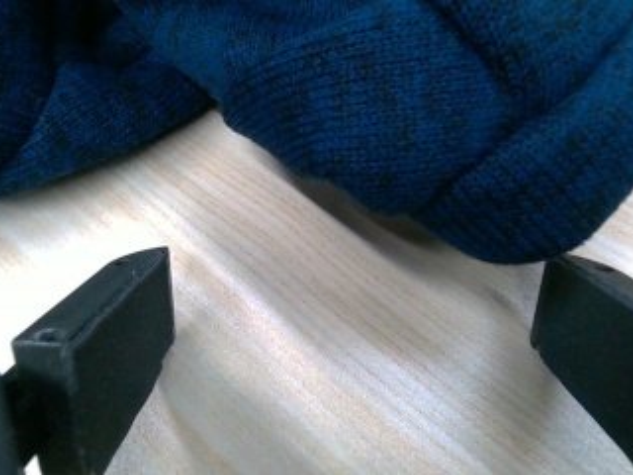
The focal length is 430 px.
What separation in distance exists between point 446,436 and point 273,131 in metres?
0.075

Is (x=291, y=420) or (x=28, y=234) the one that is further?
(x=28, y=234)

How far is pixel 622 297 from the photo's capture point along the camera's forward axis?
65 mm

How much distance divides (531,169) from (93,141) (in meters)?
0.111

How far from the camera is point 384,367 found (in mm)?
99

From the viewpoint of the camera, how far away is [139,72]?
0.428 feet

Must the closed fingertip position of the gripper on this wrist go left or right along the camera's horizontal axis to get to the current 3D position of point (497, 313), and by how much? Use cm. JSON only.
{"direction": "right", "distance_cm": 3.7}

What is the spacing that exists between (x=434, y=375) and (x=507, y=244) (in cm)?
3.4

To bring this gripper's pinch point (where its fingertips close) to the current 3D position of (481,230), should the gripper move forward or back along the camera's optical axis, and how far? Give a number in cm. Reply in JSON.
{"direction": "back", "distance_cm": 2.7}

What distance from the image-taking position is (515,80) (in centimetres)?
7.7

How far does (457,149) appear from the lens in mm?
80

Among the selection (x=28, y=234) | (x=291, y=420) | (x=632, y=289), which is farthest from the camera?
(x=28, y=234)

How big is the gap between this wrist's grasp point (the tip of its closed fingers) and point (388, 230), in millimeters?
15

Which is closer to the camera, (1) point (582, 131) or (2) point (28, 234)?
(1) point (582, 131)

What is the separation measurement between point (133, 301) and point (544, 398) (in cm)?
8.9

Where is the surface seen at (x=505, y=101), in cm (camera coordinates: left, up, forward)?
(-3.5, 2.5, 7.9)

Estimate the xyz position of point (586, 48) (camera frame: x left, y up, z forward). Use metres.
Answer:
(-0.049, 0.034, 0.077)

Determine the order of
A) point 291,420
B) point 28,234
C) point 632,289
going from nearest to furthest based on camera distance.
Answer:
point 632,289, point 291,420, point 28,234

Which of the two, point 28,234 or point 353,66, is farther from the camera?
point 28,234

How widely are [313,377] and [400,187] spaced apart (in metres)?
0.047

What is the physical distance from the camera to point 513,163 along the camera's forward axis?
0.078 meters

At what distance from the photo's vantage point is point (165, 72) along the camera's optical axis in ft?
0.430

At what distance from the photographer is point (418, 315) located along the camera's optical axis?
0.342ft

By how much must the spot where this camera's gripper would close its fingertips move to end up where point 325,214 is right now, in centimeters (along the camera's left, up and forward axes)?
(0.5, 1.3, 0.5)

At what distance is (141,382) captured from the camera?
74 millimetres

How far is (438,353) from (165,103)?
104 mm

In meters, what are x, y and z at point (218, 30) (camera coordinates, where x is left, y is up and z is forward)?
(0.022, 0.046, 0.094)
